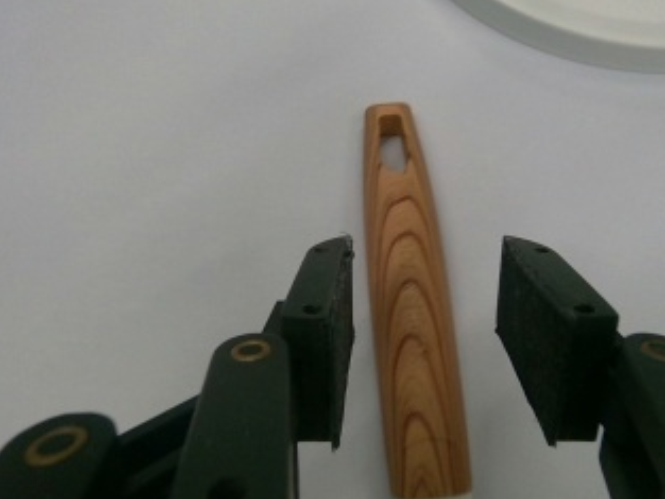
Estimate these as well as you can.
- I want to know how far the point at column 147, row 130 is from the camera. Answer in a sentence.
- The point at column 147, row 130 is at a depth of 0.17 meters.
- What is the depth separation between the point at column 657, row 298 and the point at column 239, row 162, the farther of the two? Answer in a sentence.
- The difference in camera distance, the point at column 239, row 162 minus the point at column 657, row 298, is 0.03 meters.
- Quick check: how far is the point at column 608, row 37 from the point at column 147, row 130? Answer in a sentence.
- The straight-line distance between the point at column 608, row 37 and the point at column 147, row 130 is 0.17 meters.
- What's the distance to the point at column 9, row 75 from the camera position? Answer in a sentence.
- The distance from the camera to the point at column 9, row 75 comes out to 0.19 meters.
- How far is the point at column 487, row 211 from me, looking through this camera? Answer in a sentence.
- Relative to the camera, the point at column 487, row 211 sits at a depth of 0.15 meters.
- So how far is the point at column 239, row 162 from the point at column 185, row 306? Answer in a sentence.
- The straight-line distance between the point at column 239, row 162 and the point at column 185, row 306 is 0.05 meters.
